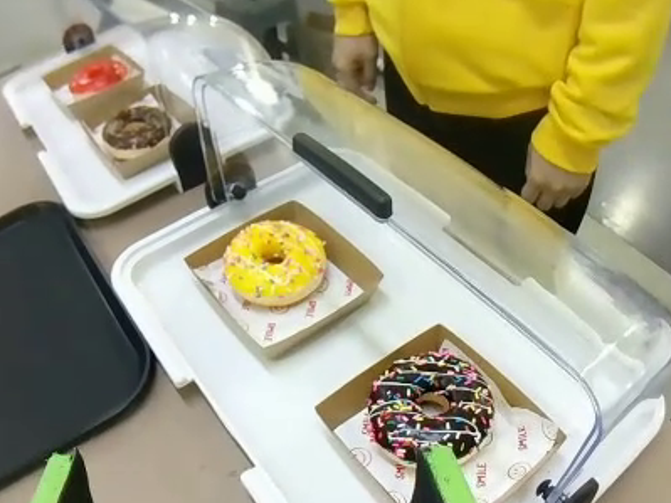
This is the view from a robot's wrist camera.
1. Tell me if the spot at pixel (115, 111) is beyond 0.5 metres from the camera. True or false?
true
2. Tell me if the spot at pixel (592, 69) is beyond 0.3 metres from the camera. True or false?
true
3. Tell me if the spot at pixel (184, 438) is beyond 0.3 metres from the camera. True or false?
true
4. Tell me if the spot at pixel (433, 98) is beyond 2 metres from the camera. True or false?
false
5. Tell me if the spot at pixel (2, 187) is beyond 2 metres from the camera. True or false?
false
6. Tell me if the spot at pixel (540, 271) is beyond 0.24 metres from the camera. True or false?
true
